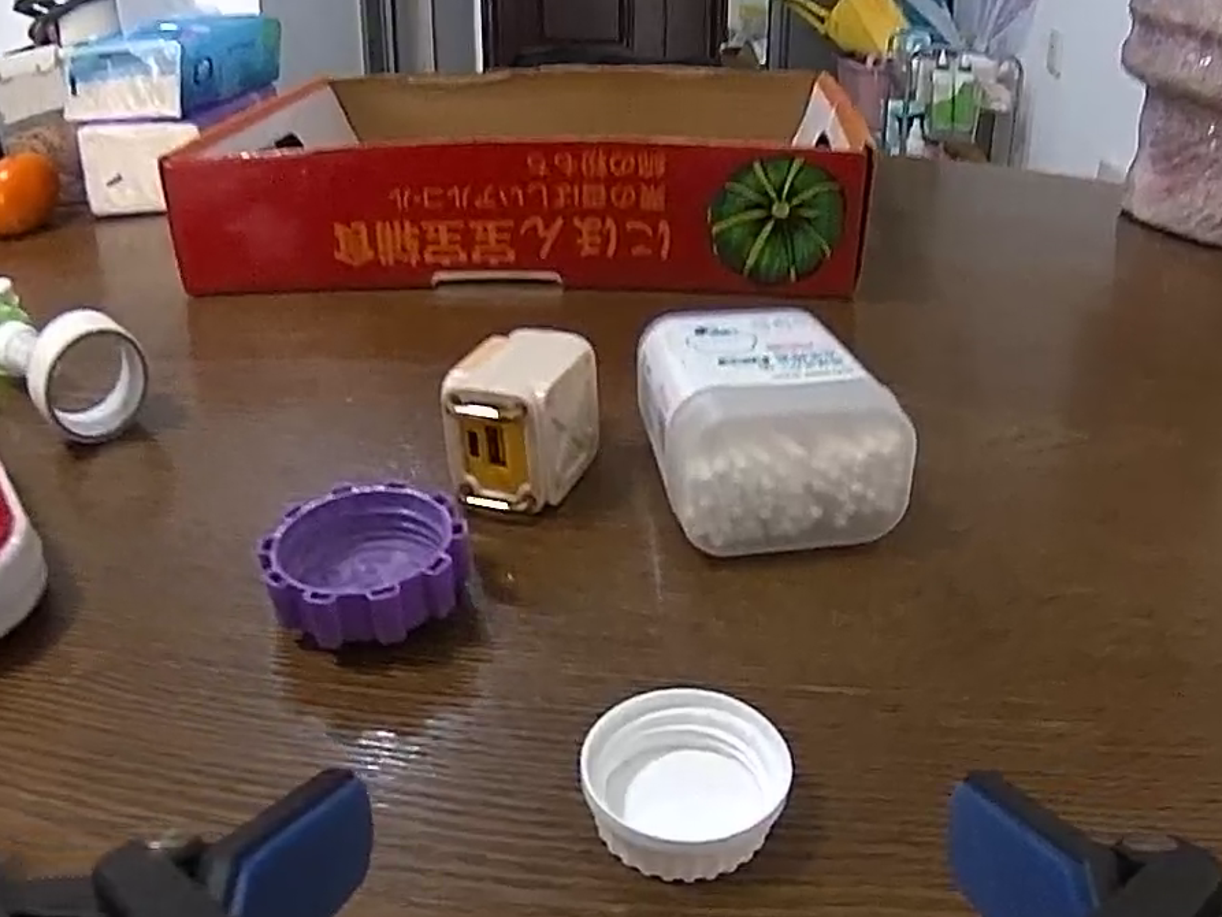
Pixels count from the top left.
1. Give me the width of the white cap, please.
1.7 inches
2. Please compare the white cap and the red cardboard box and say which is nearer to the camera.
the white cap
